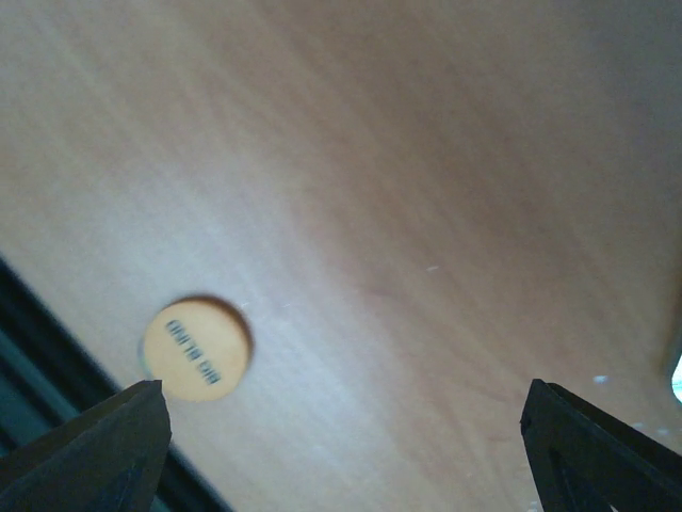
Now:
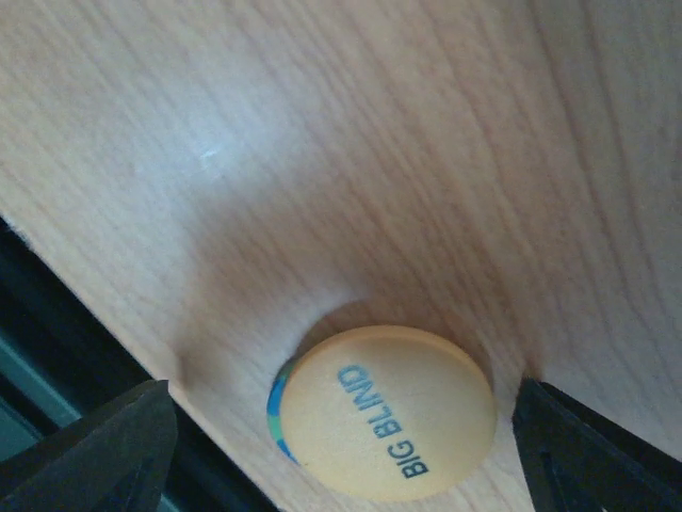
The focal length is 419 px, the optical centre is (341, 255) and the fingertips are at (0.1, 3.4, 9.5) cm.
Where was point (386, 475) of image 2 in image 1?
[198, 383]
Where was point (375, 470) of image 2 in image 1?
[192, 381]
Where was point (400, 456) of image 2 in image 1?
[203, 371]
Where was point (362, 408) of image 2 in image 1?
[181, 343]
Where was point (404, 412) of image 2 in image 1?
[202, 345]
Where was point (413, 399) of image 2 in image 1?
[206, 337]
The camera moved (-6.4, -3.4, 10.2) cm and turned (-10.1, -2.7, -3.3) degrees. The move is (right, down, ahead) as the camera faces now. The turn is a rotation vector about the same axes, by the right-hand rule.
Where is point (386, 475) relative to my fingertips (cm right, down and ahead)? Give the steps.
Same point in image 1: (198, 383)
Lens distortion: small
Corrected for the turn = (198, 383) rotated by (10.1, 2.7, 3.3) degrees = (220, 297)
Disparity in y = 297 - 475 = -178 px
Pixels from centre = 297 - 255 = 42 px
Depth = (focal length × move down - pixels from centre × move ahead) / disparity = (419 × (-3.4) - 42 × 10.2) / (-178) = (-1424.6 - 428.4) / (-178) = -1853 / (-178) = 10.4 cm
Right of the camera = (x - centre x) × depth / focal length = (386 - 341) × 10.4 / 419 = 1.1 cm
Down from the camera = (y - centre y) × depth / focal length = (475 - 255) × 10.4 / 419 = 5.5 cm
From the fingertips = (right, down, depth) - fingertips = (1.1, 5.5, 10.4) - (0.1, 3.4, 9.5) = (1.0, 2.1, 0.9) cm
Between the fingers? no
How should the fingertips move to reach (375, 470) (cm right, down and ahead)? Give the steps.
Same point in image 1: (192, 381)
Lens distortion: small
Corrected for the turn = (192, 381) rotated by (10.1, 2.7, 3.3) degrees = (214, 295)
Disparity in y = 295 - 470 = -175 px
Pixels from centre = 295 - 255 = 40 px
Depth = (focal length × move down - pixels from centre × move ahead) / disparity = (419 × (-3.4) - 40 × 10.2) / (-175) = (-1424.6 - 408) / (-175) = -1832.6 / (-175) = 10.5 cm
Right of the camera = (x - centre x) × depth / focal length = (375 - 341) × 10.5 / 419 = 0.9 cm
Down from the camera = (y - centre y) × depth / focal length = (470 - 255) × 10.5 / 419 = 5.4 cm
From the fingertips = (right, down, depth) - fingertips = (0.9, 5.4, 10.5) - (0.1, 3.4, 9.5) = (0.8, 2.0, 1.0) cm
Between the fingers? no
